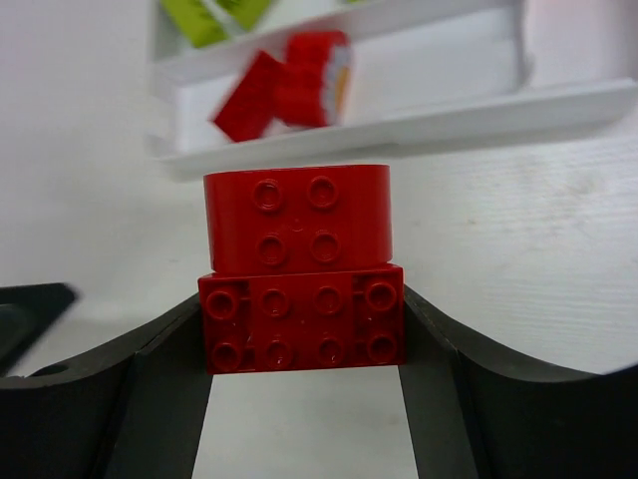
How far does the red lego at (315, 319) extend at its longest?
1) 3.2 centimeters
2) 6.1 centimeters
2
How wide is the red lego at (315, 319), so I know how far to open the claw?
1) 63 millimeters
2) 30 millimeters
2
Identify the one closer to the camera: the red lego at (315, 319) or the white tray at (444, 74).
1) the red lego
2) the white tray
1
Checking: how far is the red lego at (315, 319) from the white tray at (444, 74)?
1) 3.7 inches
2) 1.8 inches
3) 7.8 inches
3
